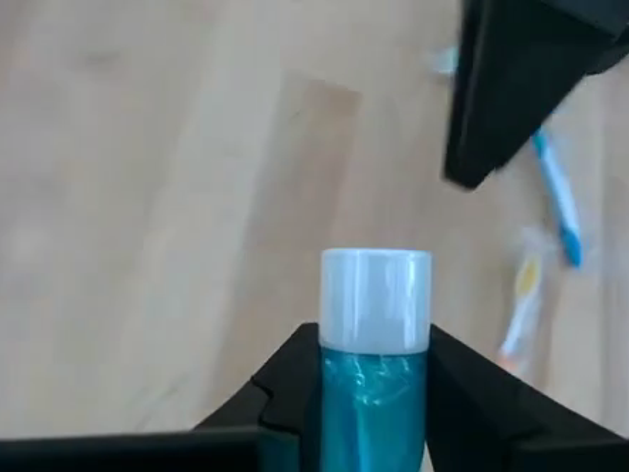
in the cam frame, jaws up or down toward the white cap Up.
How much distance separates the camera from the white cap? 9 centimetres.
